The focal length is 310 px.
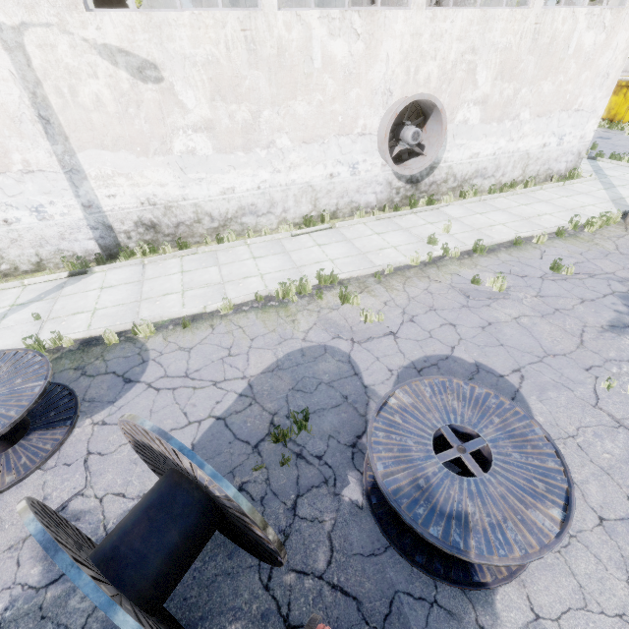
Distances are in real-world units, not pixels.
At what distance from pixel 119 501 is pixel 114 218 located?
7685 mm

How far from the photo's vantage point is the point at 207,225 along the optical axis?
983cm

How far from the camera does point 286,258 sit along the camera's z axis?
9.02 meters

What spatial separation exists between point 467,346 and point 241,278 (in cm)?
557

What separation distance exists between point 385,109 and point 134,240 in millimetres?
8576

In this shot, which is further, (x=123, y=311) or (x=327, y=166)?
(x=327, y=166)

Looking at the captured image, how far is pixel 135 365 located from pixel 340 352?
390 cm

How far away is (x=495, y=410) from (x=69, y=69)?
10524 mm

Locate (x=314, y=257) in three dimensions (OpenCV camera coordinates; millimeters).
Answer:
(-14, -1654, 9047)

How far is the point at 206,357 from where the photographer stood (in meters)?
6.05

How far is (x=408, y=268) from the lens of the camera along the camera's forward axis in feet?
27.3

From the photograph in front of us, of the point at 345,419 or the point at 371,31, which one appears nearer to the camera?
the point at 345,419

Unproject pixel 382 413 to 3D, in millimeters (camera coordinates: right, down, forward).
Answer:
(849, 1227, 3908)

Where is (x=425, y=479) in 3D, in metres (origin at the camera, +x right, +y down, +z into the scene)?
(1.15, 1.72, 3.28)

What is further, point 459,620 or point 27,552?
point 27,552

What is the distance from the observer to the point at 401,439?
363 centimetres

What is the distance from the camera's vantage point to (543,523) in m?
2.92

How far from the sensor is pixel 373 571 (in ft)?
11.1

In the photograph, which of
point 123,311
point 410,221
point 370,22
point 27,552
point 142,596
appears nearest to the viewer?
point 142,596

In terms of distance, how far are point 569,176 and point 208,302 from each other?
51.3 feet

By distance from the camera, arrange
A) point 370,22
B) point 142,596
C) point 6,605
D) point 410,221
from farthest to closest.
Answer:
point 410,221, point 370,22, point 6,605, point 142,596

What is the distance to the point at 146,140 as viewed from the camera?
8.09m

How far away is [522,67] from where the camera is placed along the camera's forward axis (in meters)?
10.3
